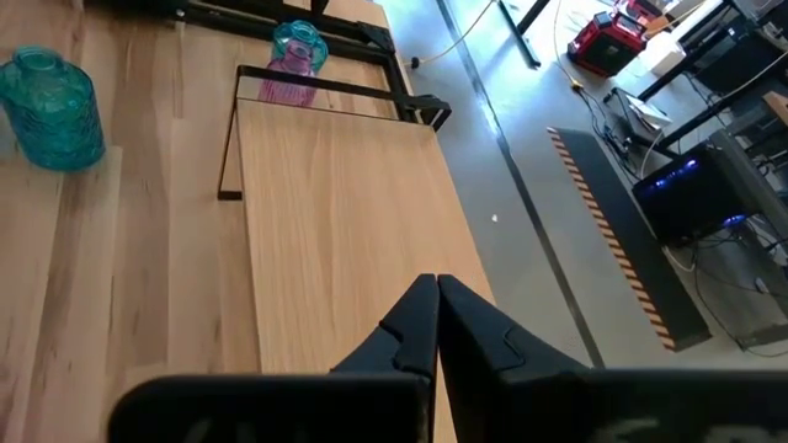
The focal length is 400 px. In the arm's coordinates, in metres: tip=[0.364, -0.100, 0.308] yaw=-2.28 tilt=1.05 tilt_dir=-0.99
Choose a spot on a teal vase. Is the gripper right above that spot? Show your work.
Teal vase: pixel (47, 92)
Spot straight below the gripper: (257, 437)
Error right in the image: about -0.226 m
Error up in the image: about 0.221 m
Image right, in the arm's axes = (cos(yaw), sin(yaw)) = (cos(-2.28), sin(-2.28)) = (-0.651, -0.759)
Image up, in the arm's axes = (-sin(yaw), cos(yaw)) = (0.759, -0.651)
Move = error right * image right + error up * image up = -0.226 * (-0.651, -0.759) + 0.221 * (0.759, -0.651) = (0.315, 0.028) m
Goal = tip + move = (0.364, -0.100) + (0.315, 0.028) = (0.679, -0.072) m
Distance to move = sqrt(0.315^2 + 0.028^2) = 0.316 m
Lined up (within 0.02 m)? 0.316 >= 0.02, so no
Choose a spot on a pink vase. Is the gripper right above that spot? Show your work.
Pink vase: pixel (299, 53)
Spot straight below the gripper: (257, 437)
Error right in the image: about -0.048 m (as if seen from straight overhead; perspective puts the point's pixel right of the landing spot)
Error up in the image: about 0.342 m
Image right, in the arm's axes = (cos(yaw), sin(yaw)) = (cos(-2.28), sin(-2.28)) = (-0.651, -0.759)
Image up, in the arm's axes = (-sin(yaw), cos(yaw)) = (0.759, -0.651)
Move = error right * image right + error up * image up = -0.048 * (-0.651, -0.759) + 0.342 * (0.759, -0.651) = (0.291, -0.186) m
Goal = tip + move = (0.364, -0.100) + (0.291, -0.186) = (0.655, -0.286) m
Distance to move = sqrt(0.291^2 + (-0.186)^2) = 0.345 m
Lined up (within 0.02 m)? 0.345 >= 0.02, so no
